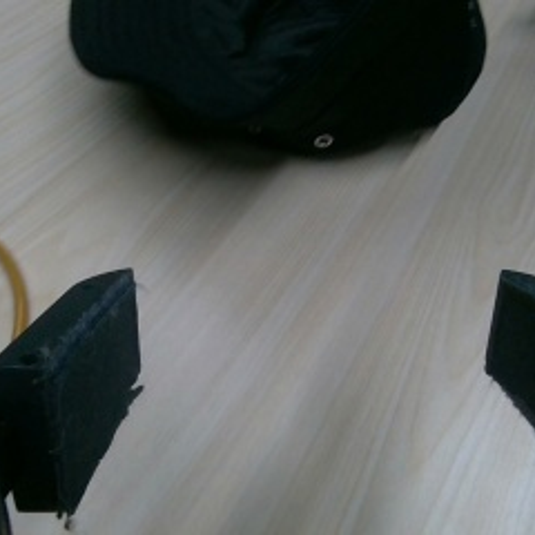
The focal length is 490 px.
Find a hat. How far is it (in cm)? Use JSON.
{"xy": [315, 74], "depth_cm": 21.4}
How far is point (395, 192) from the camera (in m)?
0.26
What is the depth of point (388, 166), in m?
0.27
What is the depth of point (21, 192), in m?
0.26
